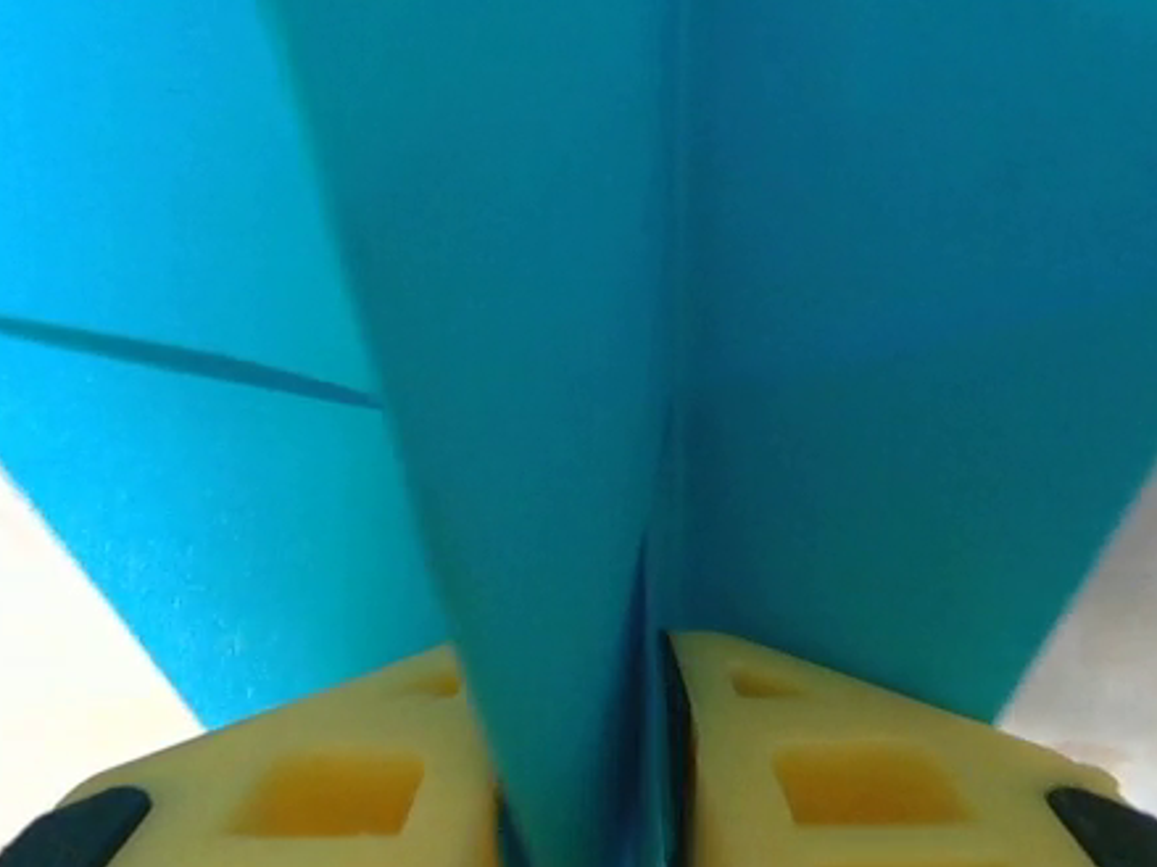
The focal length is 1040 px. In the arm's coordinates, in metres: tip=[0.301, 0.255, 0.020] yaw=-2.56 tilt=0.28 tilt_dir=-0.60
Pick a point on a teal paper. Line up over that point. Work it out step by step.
Teal paper: pixel (860, 209)
Spot straight below the gripper: (600, 679)
Error right in the image ≈ 0.022 m
Error up in the image ≈ 0.041 m
Image right, in the arm's axes = (cos(yaw), sin(yaw)) = (cos(-2.56), sin(-2.56)) = (-0.836, -0.549)
Image up, in the arm's axes = (-sin(yaw), cos(yaw)) = (0.549, -0.836)
Move = error right × image right + error up × image up = 0.022 × (-0.836, -0.549) + 0.041 × (0.549, -0.836) = (0.004, -0.046) m
New position = tip + move = (0.301, 0.255) + (0.004, -0.046) = (0.305, 0.209) m
Length of the move = √(0.004² + (-0.046)²) = 0.046 m
Lined up before the move (within 0.02 m)? 0.046 ≥ 0.02, so no
